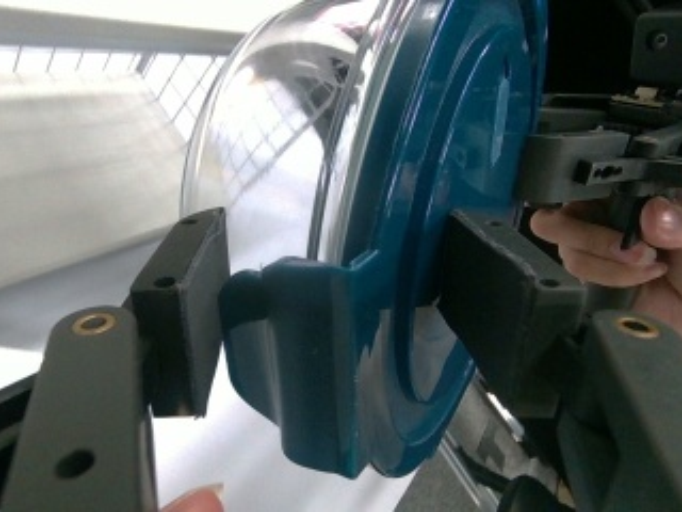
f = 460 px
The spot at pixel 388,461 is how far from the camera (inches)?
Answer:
4.9
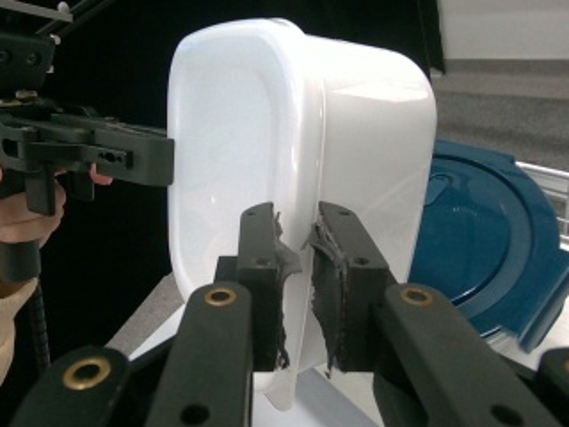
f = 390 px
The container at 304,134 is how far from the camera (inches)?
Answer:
4.3
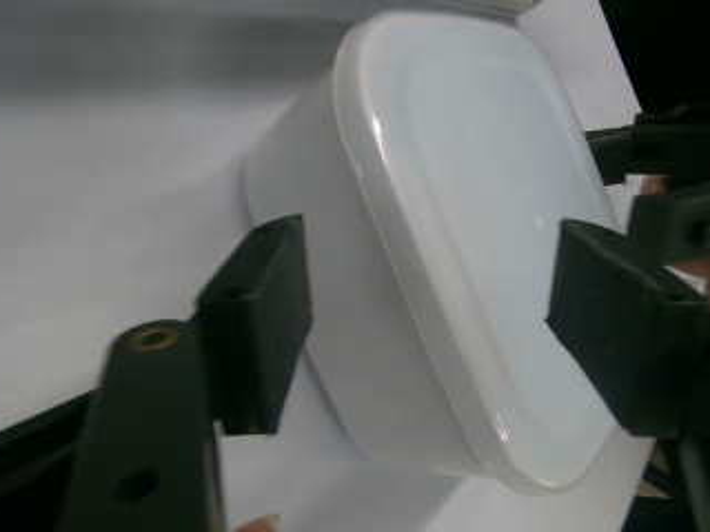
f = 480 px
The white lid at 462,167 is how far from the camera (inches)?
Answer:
4.7
